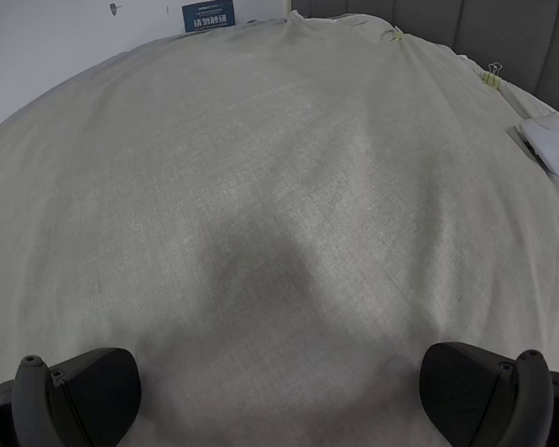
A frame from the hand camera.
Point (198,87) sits 21.4 cm from the camera.
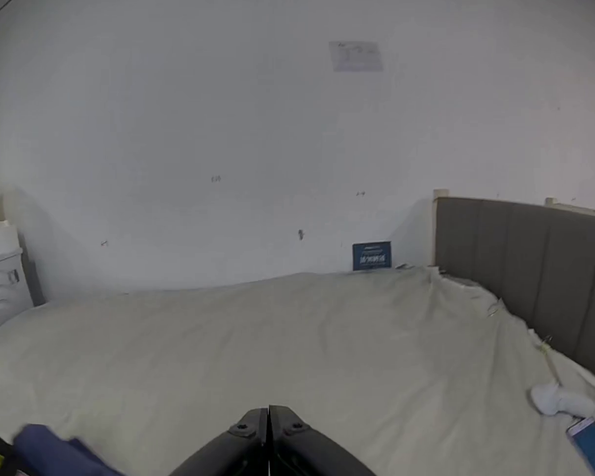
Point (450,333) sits 56.3 cm from the camera.
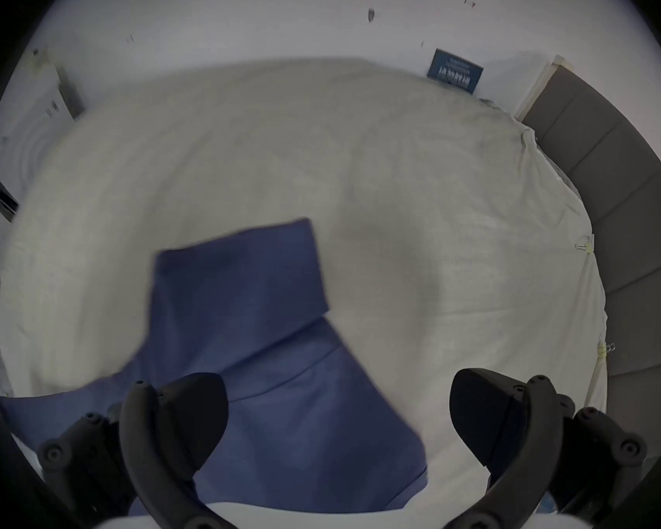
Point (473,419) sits 6.1 cm from the camera.
